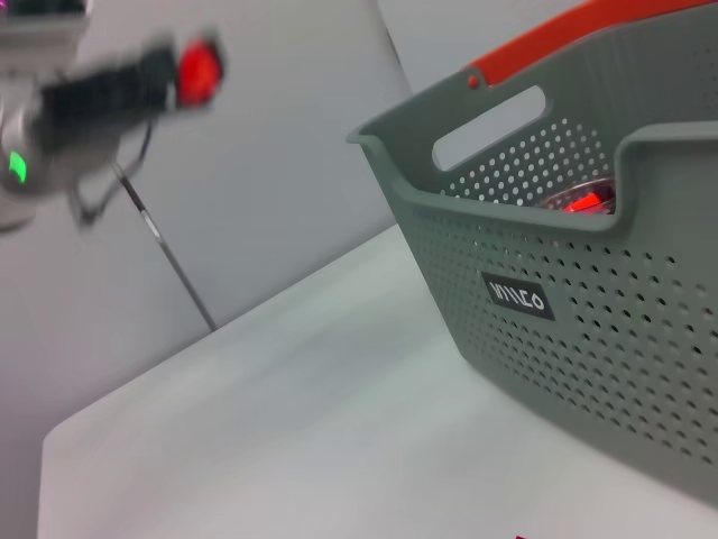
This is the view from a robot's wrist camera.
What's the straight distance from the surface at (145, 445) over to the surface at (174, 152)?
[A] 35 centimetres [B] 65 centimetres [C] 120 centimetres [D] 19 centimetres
A
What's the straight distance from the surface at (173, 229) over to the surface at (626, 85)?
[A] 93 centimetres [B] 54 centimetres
B
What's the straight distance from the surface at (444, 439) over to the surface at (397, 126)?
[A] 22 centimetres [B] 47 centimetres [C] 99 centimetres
A
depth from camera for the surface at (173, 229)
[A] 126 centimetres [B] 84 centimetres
B
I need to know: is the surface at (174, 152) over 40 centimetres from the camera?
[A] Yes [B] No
A
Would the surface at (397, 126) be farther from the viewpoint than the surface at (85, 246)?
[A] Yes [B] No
B
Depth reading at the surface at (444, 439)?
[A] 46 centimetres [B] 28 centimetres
A
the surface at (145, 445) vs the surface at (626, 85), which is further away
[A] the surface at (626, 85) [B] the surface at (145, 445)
B
